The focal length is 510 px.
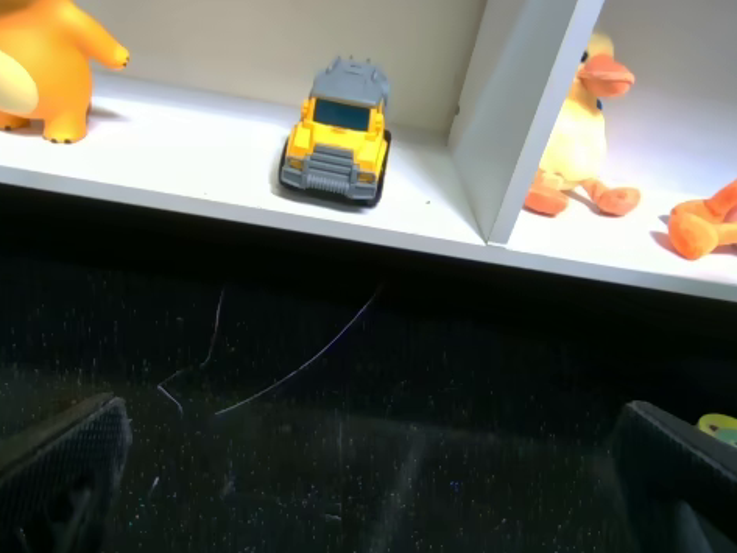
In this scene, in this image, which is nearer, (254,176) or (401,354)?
(254,176)

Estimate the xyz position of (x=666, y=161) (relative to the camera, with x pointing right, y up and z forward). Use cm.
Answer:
(25.0, 9.7, 43.9)

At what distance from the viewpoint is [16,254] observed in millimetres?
350

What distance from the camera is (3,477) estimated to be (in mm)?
67

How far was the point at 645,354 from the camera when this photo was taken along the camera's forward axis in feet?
1.330

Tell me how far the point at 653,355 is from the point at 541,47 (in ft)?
0.860

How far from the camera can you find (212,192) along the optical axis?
292mm

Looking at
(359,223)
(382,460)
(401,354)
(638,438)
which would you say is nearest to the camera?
(638,438)

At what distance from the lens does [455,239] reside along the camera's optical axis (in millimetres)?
302

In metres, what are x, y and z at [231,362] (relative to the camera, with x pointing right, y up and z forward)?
(-0.085, -0.053, 0.309)

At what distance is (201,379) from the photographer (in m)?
0.292

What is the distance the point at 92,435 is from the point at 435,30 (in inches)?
16.34

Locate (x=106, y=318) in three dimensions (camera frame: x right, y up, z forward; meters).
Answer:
(-0.169, -0.027, 0.316)

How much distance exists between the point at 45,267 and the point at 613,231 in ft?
1.309

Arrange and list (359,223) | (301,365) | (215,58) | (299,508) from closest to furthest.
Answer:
(299,508)
(359,223)
(301,365)
(215,58)

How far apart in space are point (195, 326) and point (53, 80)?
17.0 cm

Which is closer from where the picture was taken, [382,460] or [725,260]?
[382,460]

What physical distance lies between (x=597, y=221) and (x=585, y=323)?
0.100 metres

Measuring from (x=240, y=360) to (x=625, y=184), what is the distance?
349 millimetres

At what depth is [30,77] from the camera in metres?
0.279

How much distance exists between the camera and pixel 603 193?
36.9 cm

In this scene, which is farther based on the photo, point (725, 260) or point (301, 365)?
point (725, 260)

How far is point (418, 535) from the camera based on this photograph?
0.792 feet
